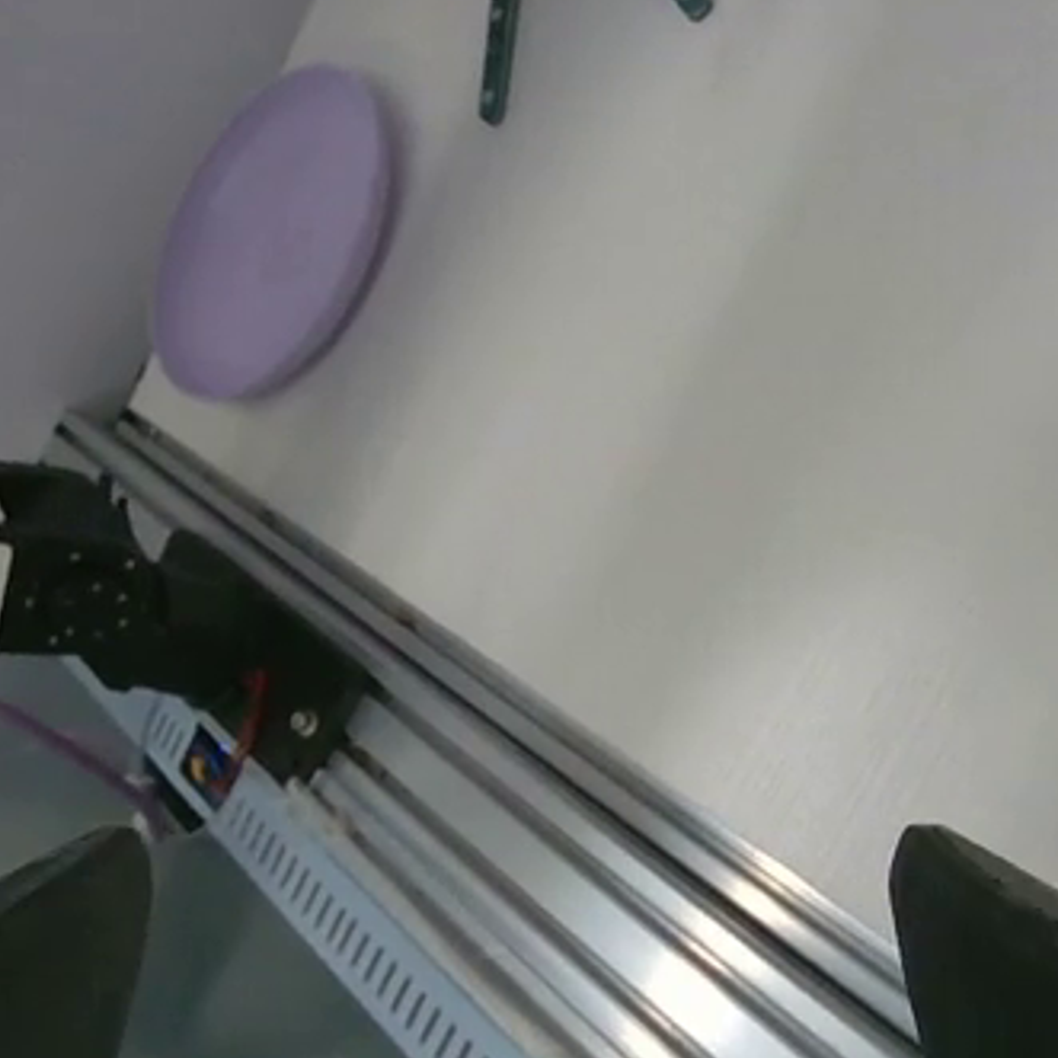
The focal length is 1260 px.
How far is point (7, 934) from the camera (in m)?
0.108
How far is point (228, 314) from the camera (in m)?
0.736
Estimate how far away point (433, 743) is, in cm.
55.8
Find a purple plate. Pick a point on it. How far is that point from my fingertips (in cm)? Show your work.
Where the fingertips would meet: at (517, 833), depth ≈ 14.9 cm
Purple plate: at (279, 234), depth ≈ 72.0 cm
Forward = object depth - fingertip depth = 72.0 - 14.9 = 57.1 cm
Right of the fingertips ≈ -15.2 cm
Down from the fingertips ≈ -26.7 cm
Total distance = sqrt(forward^2 + right^2 + down^2) = sqrt(57.1^2 + (-15.2)^2 + (-26.7)^2) = 64.8 cm
